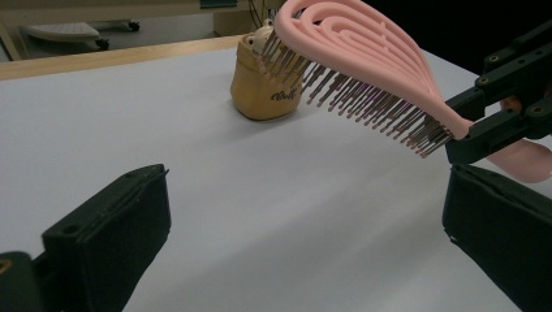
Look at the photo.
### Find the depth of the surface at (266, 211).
Around 0.24 m.

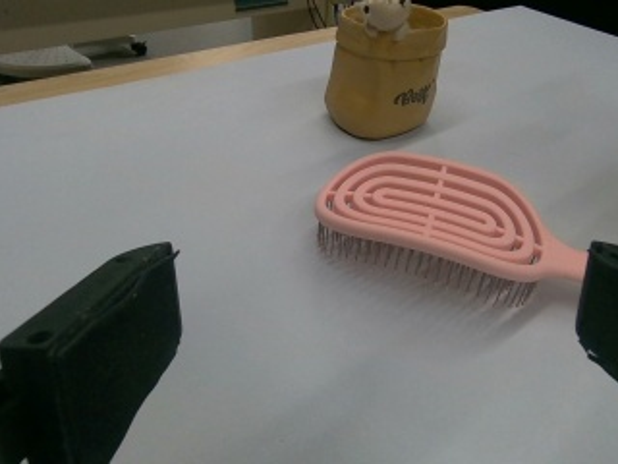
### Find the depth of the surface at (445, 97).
Around 0.37 m.

